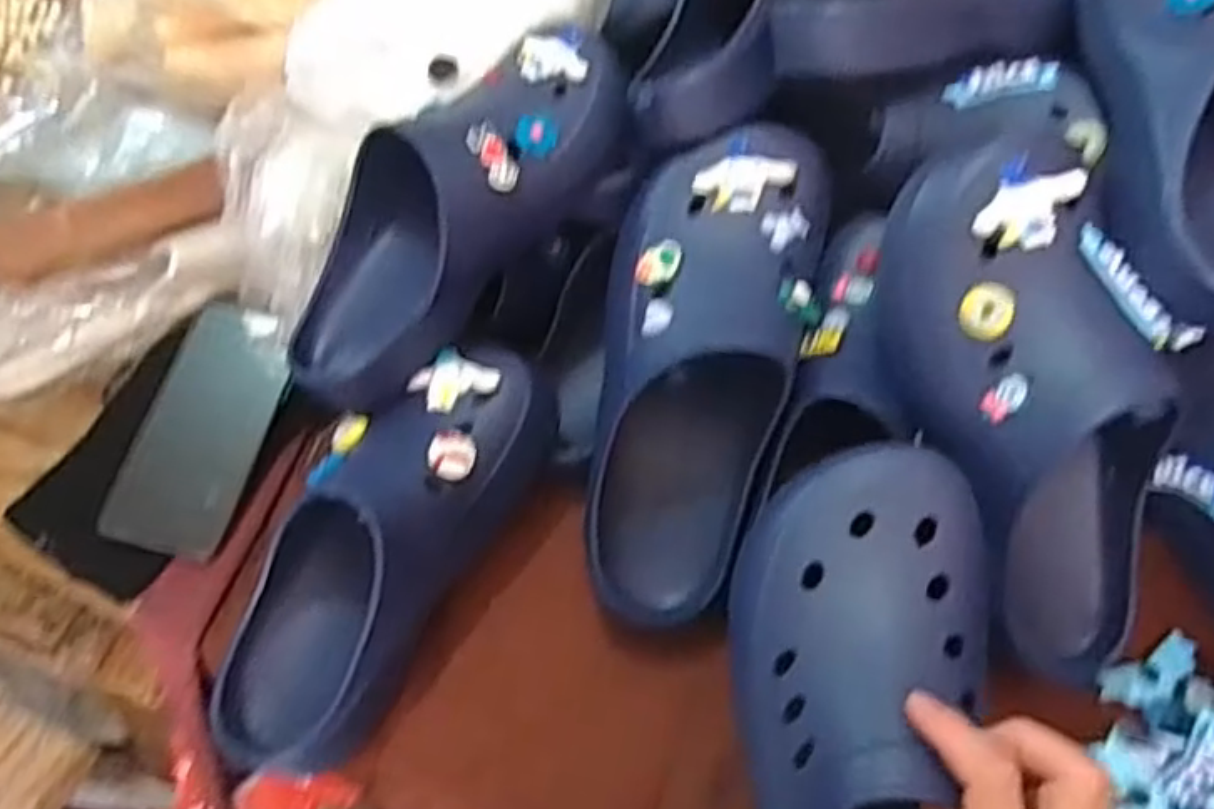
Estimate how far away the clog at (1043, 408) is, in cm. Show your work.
Opposite edges: (920, 165), (1122, 645)
Actual size across the line of sight ≈ 26.7 cm
Apparent size = √((1122 − 920)² + (645 − 165)²) = 521 px
Focal length ≈ 1000 px
Distance from the camera = focal length × actual size / apparent size = 1000 × 26.7 / 521 = 51.2 cm
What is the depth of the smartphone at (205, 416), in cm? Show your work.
Opposite edges: (261, 311), (151, 552)
Actual size across the line of sight ≈ 17.2 cm
Apparent size = √((261 − 151)² + (552 − 311)²) = 265 px
Distance from the camera = focal length × actual size / apparent size = 1000 × 17.2 / 265 = 64.9 cm
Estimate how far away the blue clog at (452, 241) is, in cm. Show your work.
Opposite edges: (605, 41), (295, 382)
Actual size across the line of sight ≈ 28.5 cm
Apparent size = √((605 − 295)² + (382 − 41)²) = 461 px
Distance from the camera = focal length × actual size / apparent size = 1000 × 28.5 / 461 = 61.8 cm
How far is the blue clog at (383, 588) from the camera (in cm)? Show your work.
Opposite edges: (506, 348), (233, 770)
Actual size across the line of sight ≈ 28.6 cm
Apparent size = √((506 − 233)² + (770 − 348)²) = 503 px
Distance from the camera = focal length × actual size / apparent size = 1000 × 28.6 / 503 = 56.9 cm
